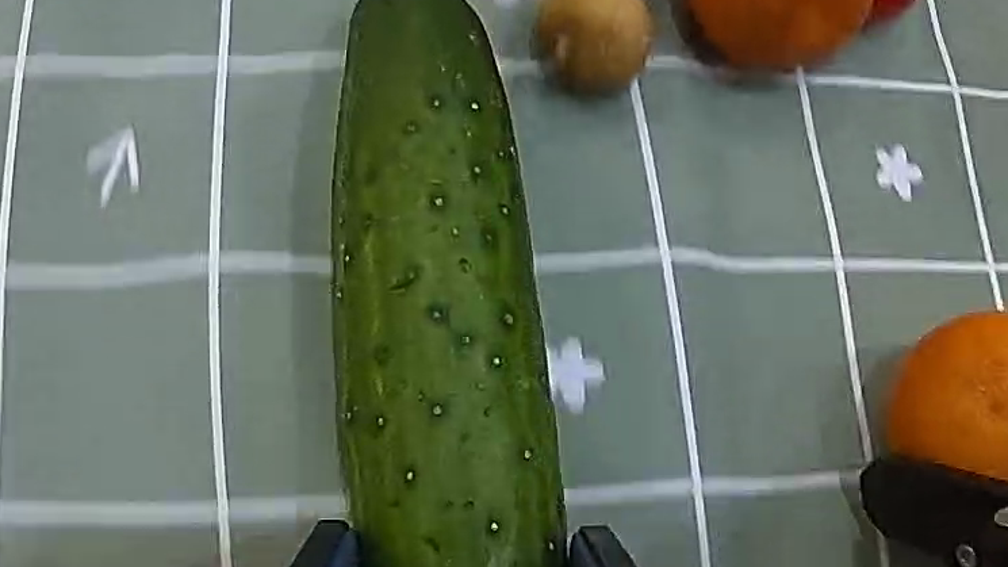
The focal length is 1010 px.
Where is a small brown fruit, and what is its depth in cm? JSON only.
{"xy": [593, 19], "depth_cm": 21.3}
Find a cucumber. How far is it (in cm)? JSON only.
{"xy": [443, 398], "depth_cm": 15.2}
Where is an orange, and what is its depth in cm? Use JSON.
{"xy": [992, 391], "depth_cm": 18.1}
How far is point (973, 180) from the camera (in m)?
0.239
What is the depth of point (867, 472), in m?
0.195
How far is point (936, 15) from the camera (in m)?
0.253
